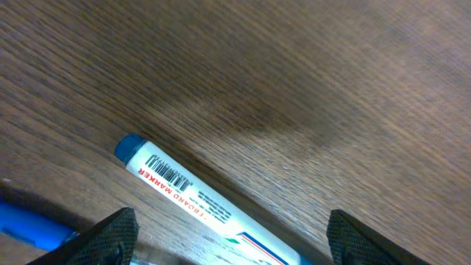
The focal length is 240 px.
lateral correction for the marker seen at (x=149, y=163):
left
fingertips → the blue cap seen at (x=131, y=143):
5.5 cm
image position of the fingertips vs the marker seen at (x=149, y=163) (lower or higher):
lower
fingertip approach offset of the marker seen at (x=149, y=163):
1.6 cm
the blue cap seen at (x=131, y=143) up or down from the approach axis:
up
